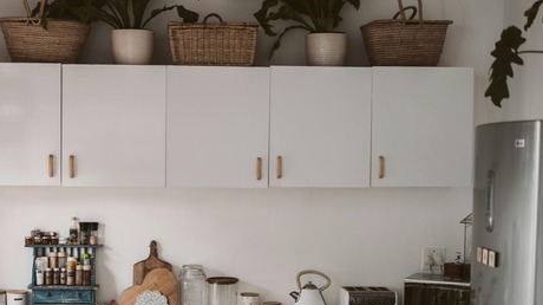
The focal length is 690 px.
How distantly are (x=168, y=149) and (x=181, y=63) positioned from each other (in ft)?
1.43

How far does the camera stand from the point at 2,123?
3.24 meters

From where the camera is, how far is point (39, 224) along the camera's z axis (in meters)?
3.58

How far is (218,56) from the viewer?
3.41 meters

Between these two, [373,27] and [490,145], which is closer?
[490,145]

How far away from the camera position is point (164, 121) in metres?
3.36

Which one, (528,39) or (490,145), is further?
(528,39)

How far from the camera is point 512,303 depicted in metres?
2.51

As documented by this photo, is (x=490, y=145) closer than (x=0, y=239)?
Yes

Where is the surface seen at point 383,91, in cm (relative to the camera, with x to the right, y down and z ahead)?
(55, -30, 352)

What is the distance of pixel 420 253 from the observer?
391 cm

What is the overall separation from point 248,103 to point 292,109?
8.6 inches

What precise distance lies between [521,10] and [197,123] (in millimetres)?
1797

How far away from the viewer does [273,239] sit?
12.4ft

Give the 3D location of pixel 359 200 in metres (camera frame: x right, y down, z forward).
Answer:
(0.48, 0.26, 3.85)

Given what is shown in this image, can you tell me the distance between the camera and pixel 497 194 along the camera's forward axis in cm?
263

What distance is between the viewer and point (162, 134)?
11.0ft

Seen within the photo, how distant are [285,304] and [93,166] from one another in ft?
4.24

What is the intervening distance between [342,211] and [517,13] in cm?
138

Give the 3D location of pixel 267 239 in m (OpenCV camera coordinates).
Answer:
(-0.02, 0.47, 3.77)

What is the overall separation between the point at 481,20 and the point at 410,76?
69cm
